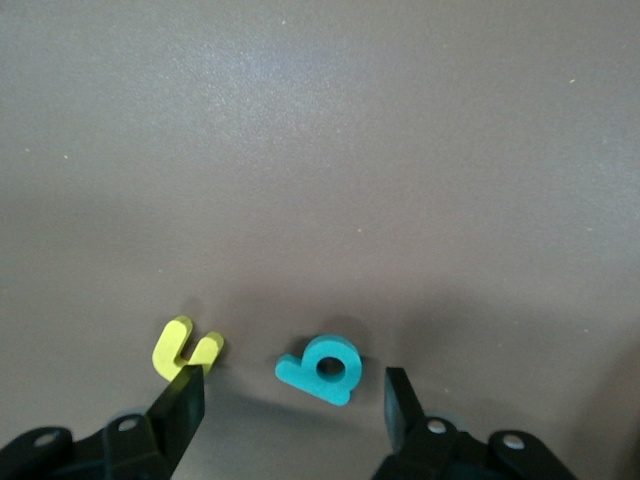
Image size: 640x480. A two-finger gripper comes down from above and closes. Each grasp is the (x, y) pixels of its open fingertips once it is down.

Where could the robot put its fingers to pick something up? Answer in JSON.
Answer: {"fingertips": [[171, 275], [179, 408]]}

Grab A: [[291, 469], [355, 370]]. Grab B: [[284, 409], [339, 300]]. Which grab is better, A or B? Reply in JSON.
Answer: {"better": "B", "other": "finger_hits_object"}

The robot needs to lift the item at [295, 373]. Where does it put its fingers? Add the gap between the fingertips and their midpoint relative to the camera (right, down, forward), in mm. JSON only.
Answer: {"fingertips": [[298, 409], [344, 309]], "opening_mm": 47, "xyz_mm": [0, 49, 159]}

